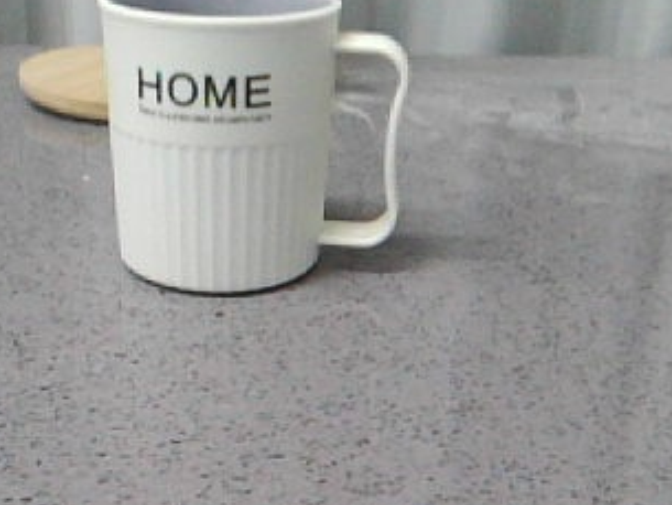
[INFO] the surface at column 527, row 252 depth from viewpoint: 44cm
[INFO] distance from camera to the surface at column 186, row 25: 35cm
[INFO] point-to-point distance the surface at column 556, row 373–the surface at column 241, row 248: 12cm
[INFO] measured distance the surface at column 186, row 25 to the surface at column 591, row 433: 18cm
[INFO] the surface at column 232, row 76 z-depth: 35cm
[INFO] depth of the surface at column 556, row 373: 35cm
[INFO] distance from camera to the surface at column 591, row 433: 32cm
